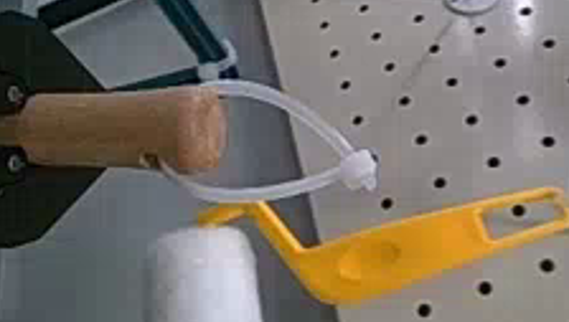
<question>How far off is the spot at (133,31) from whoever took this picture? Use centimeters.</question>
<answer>50.1 cm</answer>
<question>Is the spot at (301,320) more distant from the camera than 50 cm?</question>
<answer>nope</answer>
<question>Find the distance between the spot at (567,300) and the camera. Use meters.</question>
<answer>0.226 m</answer>
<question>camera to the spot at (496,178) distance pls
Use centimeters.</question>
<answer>26.5 cm</answer>
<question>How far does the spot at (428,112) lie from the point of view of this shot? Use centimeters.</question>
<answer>30.0 cm</answer>
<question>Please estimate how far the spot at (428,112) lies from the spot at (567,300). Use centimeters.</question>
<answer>12.1 cm</answer>
